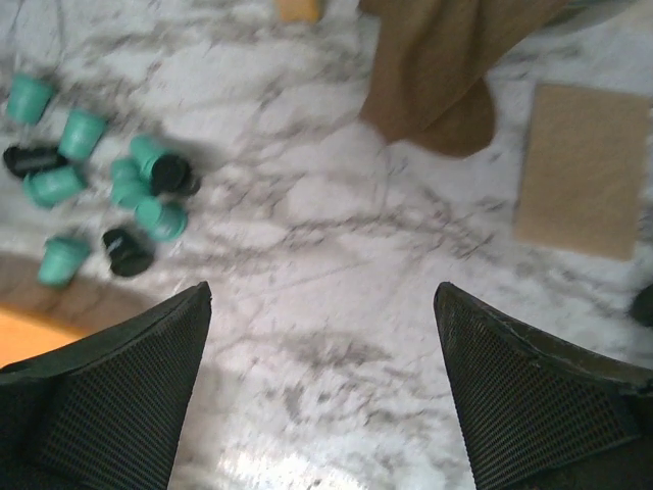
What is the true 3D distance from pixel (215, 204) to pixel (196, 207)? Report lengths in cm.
1.9 centimeters.
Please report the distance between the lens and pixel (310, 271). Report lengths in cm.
36.2 centimeters.
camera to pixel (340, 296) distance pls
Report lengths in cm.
35.6 centimeters.
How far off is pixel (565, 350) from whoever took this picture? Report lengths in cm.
8.4 centimeters.
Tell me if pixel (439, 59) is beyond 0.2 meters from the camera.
Yes.
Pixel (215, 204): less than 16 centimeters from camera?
No.
